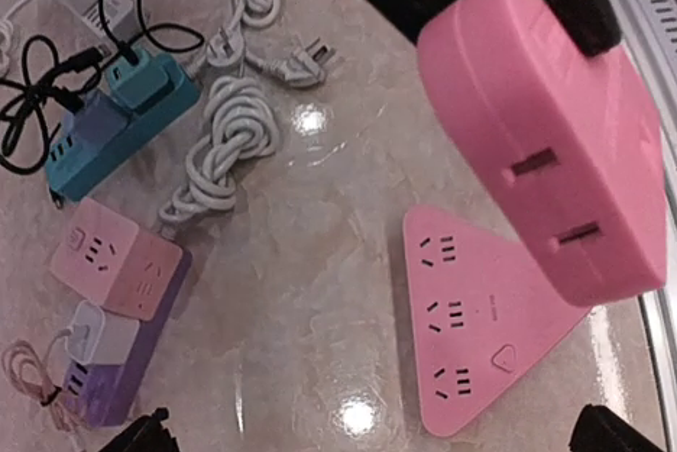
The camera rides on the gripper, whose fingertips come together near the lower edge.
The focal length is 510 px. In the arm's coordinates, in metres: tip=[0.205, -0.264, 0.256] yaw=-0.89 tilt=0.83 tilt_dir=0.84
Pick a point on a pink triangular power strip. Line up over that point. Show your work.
Pink triangular power strip: at (488, 313)
Going straight down, the gripper lands at: (434, 395)
Offset right in the image ≈ 0.035 m
Offset up in the image ≈ 0.049 m
Image right, in the arm's axes = (cos(yaw), sin(yaw)) = (cos(-0.89), sin(-0.89)) = (0.629, -0.777)
Image up, in the arm's axes = (-sin(yaw), cos(yaw)) = (0.777, 0.629)
Move = offset right × image right + offset up × image up = 0.035 × (0.629, -0.777) + 0.049 × (0.777, 0.629) = (0.060, 0.004) m
Target = tip + move = (0.205, -0.264) + (0.060, 0.004) = (0.265, -0.260) m
Length of the move = √(0.060² + 0.004²) = 0.060 m
Lined up before moving (within 0.02 m)? 0.060 ≥ 0.02, so no
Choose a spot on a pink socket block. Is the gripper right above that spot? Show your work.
Pink socket block: at (556, 128)
Going straight down, the gripper lands at: (434, 395)
Offset right in the image ≈ 0.033 m
Offset up in the image ≈ 0.044 m
Image right, in the arm's axes = (cos(yaw), sin(yaw)) = (cos(-0.89), sin(-0.89)) = (0.629, -0.777)
Image up, in the arm's axes = (-sin(yaw), cos(yaw)) = (0.777, 0.629)
Move = offset right × image right + offset up × image up = 0.033 × (0.629, -0.777) + 0.044 × (0.777, 0.629) = (0.055, 0.002) m
Target = tip + move = (0.205, -0.264) + (0.055, 0.002) = (0.260, -0.262) m
Length of the move = √(0.055² + 0.002²) = 0.055 m
Lined up (within 0.02 m)? 0.055 ≥ 0.02, so no
